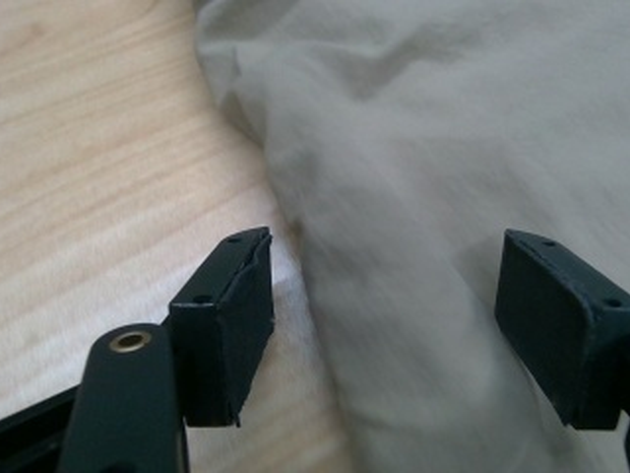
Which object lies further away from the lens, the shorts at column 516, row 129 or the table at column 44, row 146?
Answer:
the table
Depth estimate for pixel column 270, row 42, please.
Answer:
about 13.8 cm
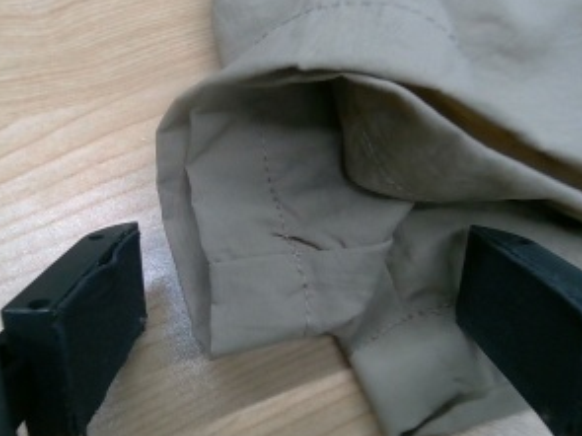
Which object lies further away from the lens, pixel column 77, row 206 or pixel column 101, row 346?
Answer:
pixel column 77, row 206
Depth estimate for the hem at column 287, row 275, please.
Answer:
about 8.6 cm
